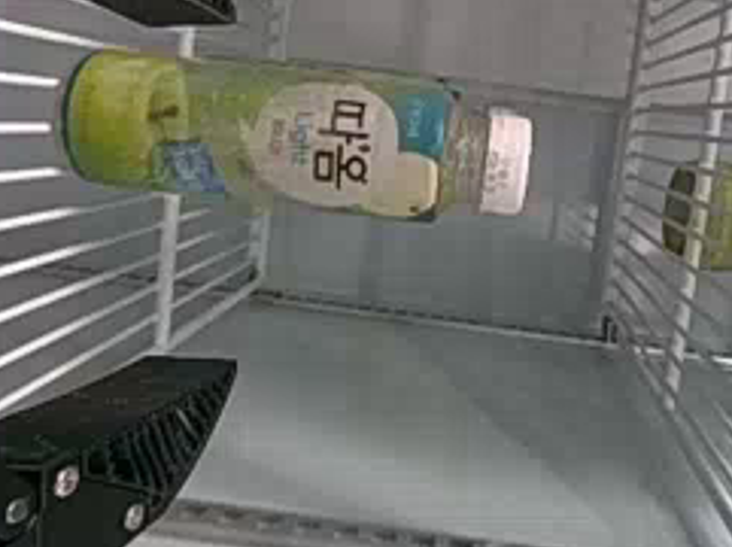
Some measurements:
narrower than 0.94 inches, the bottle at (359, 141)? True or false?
False
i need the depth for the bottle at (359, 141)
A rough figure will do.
10 inches
